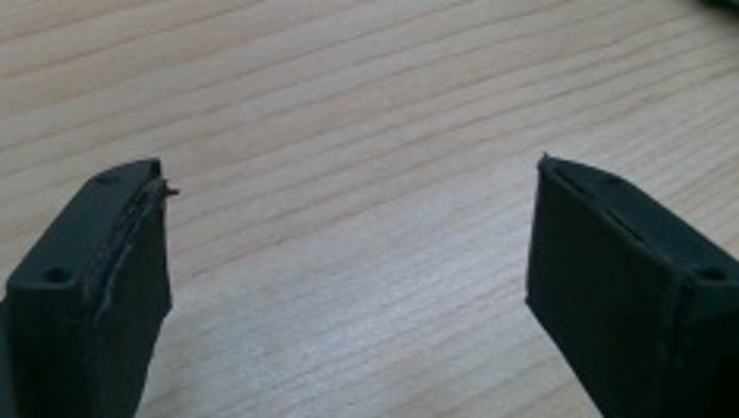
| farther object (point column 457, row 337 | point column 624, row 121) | point column 624, row 121 |
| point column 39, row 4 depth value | 6.3 inches |
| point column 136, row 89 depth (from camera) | 6.0 inches |
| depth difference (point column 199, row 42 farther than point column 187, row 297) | 1.2 inches |
